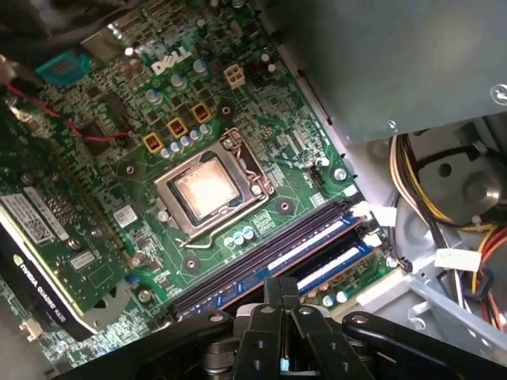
To sit at the horizontal centre of the frame, the green motherboard seen at (157, 166) should move right.
To get the CPU socket seen at (220, 184) to the position of the green motherboard seen at (157, 166), move it in camera terms 4.2 cm left, 1.2 cm up and 0.2 cm forward.
